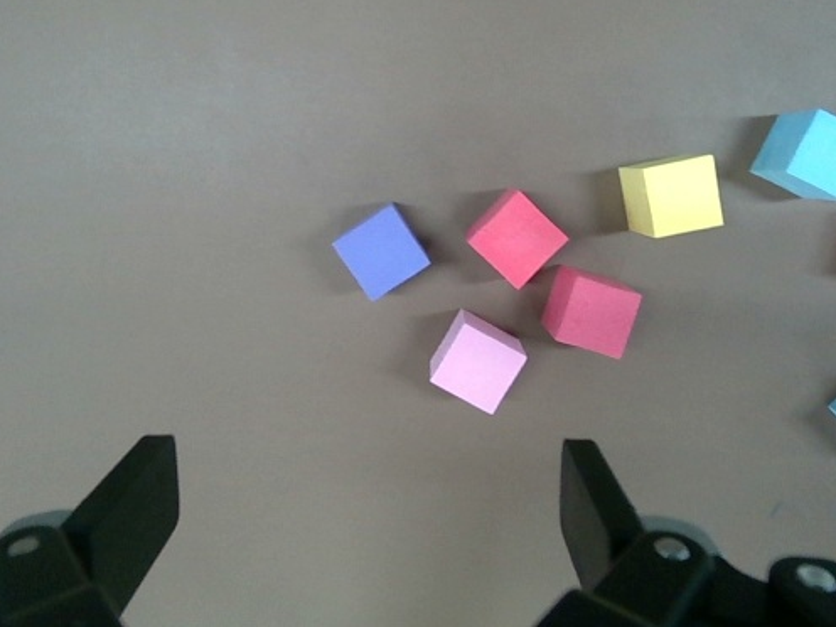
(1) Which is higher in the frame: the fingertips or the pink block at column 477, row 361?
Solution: The pink block at column 477, row 361.
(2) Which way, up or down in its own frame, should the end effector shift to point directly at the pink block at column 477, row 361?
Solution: Down.
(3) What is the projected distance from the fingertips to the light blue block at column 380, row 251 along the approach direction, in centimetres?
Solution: Around 39 cm.
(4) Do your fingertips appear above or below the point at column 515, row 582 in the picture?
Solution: Above.
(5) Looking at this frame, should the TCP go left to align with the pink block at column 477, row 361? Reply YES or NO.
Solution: NO.
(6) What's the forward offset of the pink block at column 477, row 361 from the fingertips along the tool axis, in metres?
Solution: Around 0.39 m.
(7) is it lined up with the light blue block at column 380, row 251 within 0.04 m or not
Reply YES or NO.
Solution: YES.
